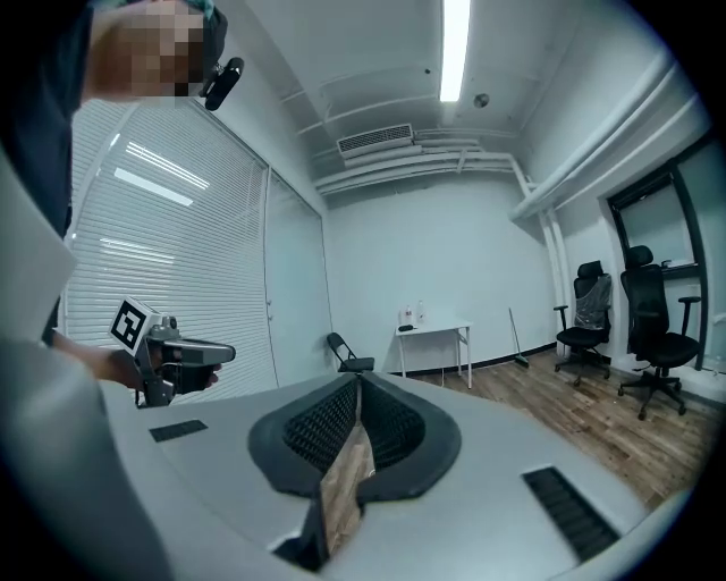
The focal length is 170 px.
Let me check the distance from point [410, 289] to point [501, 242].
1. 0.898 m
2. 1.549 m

2.

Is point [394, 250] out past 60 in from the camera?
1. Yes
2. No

1.

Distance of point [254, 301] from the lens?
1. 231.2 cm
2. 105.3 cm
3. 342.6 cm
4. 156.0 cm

2.

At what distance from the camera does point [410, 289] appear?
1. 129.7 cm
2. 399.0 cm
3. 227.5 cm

3.

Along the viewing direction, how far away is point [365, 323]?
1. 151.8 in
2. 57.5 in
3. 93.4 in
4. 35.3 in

3.

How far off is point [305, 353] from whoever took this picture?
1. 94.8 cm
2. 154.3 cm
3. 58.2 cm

2.

